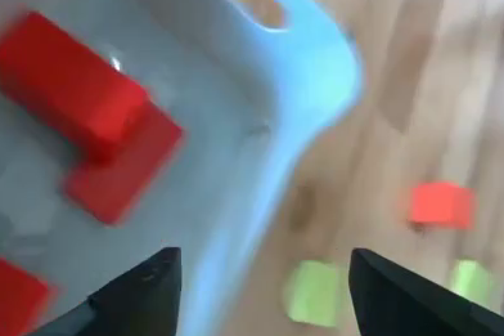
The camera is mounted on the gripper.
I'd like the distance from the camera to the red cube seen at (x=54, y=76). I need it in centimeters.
Close to 16.7 centimeters.

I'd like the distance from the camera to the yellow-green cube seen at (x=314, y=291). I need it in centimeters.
Close to 24.8 centimeters.

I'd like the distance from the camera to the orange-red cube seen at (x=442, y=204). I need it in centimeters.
Close to 30.3 centimeters.

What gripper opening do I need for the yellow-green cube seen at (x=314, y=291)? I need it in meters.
roughly 0.035 meters

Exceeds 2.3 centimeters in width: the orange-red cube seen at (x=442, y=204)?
Yes

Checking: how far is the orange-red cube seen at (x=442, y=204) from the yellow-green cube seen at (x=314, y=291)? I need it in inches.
Approximately 5.0 inches.

